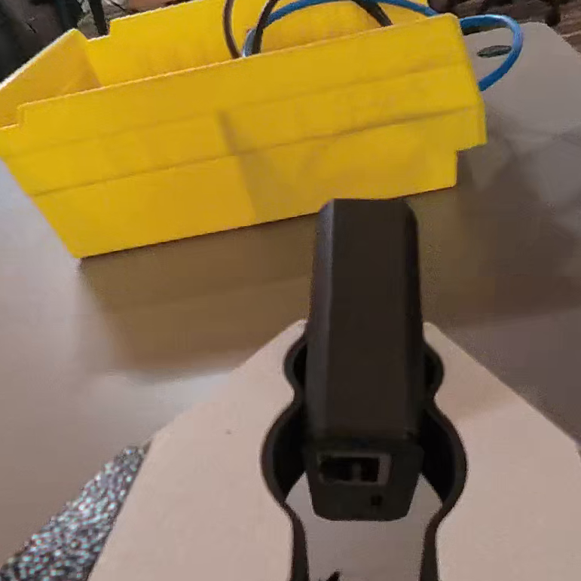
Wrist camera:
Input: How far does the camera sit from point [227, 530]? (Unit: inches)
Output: 3.0 in or so.
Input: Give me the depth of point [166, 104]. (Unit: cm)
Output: Point [166, 104] sits about 37.5 cm away.
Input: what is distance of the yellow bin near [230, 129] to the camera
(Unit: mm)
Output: Roughly 383 mm.
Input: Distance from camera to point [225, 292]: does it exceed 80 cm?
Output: no
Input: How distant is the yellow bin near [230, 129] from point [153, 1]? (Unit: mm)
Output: Close to 1519 mm.
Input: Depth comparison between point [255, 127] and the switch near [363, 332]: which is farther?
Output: Point [255, 127] is more distant.
